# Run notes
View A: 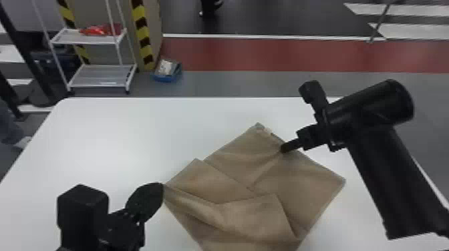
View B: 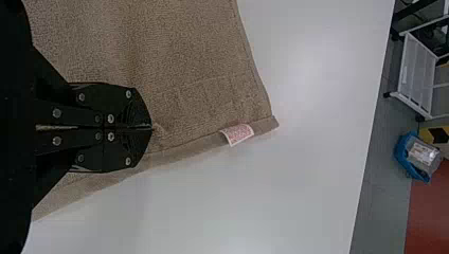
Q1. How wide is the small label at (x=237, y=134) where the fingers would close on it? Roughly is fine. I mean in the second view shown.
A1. For the small label at (x=237, y=134), the width is 2 cm.

